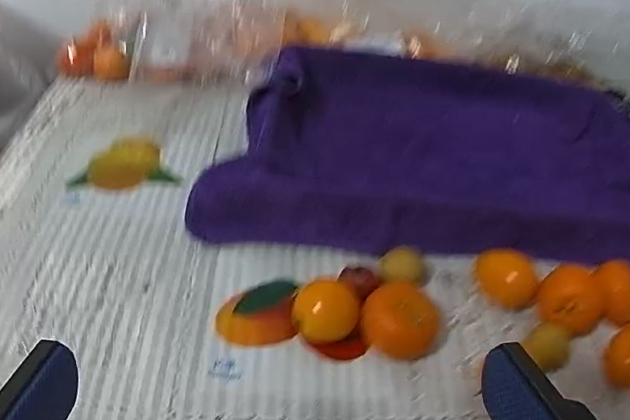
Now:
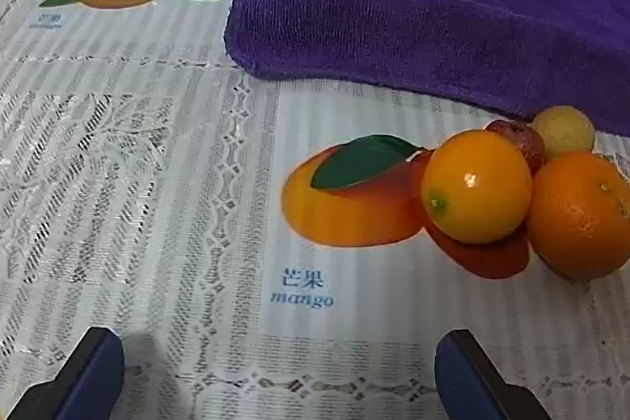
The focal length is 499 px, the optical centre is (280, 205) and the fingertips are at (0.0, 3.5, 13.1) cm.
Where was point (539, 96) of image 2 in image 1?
[388, 240]
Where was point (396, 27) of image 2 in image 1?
[287, 209]
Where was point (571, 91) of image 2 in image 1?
[414, 233]
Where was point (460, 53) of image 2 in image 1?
[331, 220]
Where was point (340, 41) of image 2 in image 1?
[254, 219]
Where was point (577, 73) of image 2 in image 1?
[416, 222]
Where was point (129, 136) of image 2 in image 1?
[130, 283]
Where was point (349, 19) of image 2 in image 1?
[258, 206]
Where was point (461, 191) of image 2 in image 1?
[311, 315]
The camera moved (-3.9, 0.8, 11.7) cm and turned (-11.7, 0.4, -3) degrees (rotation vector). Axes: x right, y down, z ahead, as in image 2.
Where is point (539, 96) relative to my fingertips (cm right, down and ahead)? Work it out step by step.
Same point in image 1: (388, 240)
Lens distortion: too large to triangulate
Depth ≈ 17.3 cm
Right of the camera ≈ 10.2 cm
Down from the camera ≈ -4.3 cm
From the fingertips = (right, down, depth) − fingertips = (10.2, -4.3, 17.3) − (0.0, 3.5, 13.1) = (10.2, -7.8, 4.2) cm
Would closing now pinch that exact spot? no
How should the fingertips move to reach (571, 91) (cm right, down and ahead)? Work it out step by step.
Same point in image 1: (414, 233)
Lens distortion: too large to triangulate
Depth ≈ 17.1 cm
Right of the camera ≈ 11.7 cm
Down from the camera ≈ -4.5 cm
From the fingertips = (right, down, depth) − fingertips = (11.7, -4.5, 17.1) − (0.0, 3.5, 13.1) = (11.7, -8.0, 4.0) cm
Would closing now pinch that exact spot? no
